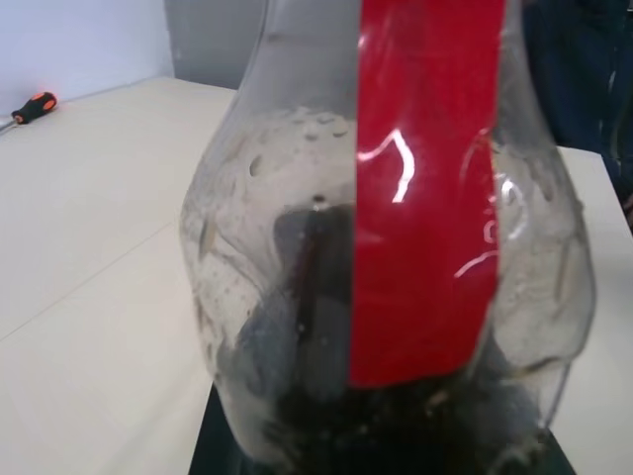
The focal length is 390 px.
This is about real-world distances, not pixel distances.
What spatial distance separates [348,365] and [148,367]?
18.4 cm

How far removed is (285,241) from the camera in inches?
5.60

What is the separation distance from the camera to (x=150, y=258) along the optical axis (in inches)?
11.93

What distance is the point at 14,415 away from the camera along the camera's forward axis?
7.66 inches

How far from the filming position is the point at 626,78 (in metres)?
0.801

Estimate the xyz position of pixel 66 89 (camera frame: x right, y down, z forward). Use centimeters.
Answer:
(-40.3, -24.3, 62.7)

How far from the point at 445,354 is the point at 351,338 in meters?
0.022

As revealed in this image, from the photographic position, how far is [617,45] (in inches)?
31.30

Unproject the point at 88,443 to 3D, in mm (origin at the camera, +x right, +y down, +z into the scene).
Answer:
(-109, 98, 185)

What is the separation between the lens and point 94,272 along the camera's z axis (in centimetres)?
28.7

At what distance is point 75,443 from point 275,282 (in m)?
0.144

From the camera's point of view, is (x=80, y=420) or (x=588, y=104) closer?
(x=80, y=420)

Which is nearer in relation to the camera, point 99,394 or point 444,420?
point 444,420

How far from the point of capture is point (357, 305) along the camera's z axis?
9.7 centimetres

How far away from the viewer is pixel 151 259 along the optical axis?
0.303 metres

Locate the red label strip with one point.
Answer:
(425,188)

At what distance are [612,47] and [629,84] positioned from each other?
3.30 inches

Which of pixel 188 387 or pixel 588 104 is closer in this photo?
pixel 188 387
